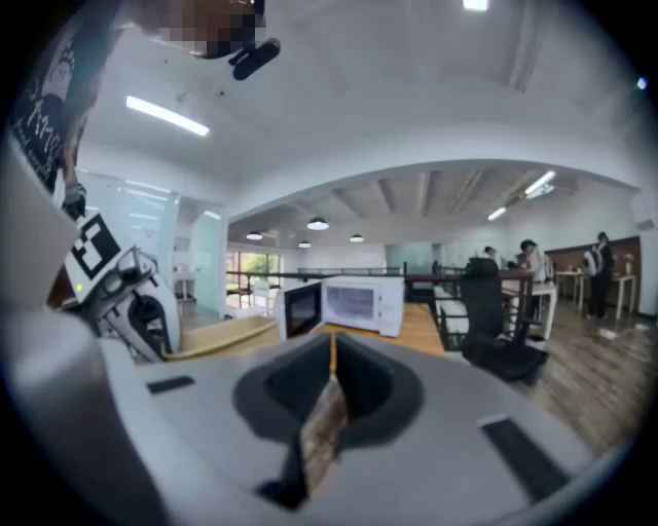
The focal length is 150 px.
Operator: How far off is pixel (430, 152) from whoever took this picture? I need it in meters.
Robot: about 1.284 m
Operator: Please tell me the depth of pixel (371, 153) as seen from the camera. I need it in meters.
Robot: about 1.600 m
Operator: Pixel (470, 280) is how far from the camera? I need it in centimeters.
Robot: about 97.9 cm
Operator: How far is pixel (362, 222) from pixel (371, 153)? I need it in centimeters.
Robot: about 583.1 cm
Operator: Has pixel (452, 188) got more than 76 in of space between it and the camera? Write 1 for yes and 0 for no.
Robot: 1
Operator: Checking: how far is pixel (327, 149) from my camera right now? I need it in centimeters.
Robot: about 191.3 cm
